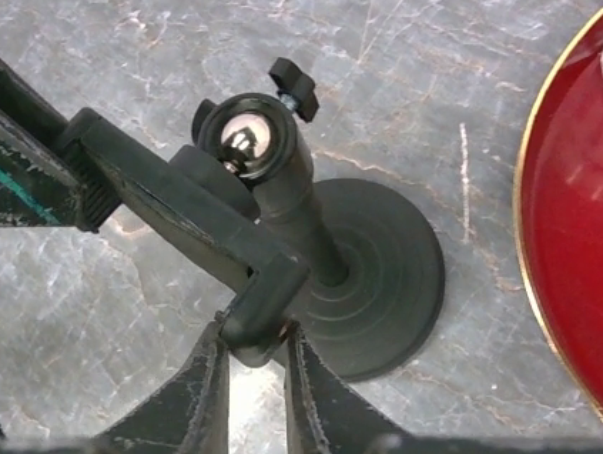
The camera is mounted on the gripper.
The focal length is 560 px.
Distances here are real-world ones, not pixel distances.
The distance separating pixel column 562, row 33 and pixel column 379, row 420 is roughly 31 cm.
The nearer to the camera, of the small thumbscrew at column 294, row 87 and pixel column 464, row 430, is the small thumbscrew at column 294, row 87.
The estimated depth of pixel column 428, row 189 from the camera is 32 cm.
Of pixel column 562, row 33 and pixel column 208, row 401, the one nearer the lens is pixel column 208, row 401.
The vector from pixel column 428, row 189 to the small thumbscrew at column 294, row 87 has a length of 18 cm.
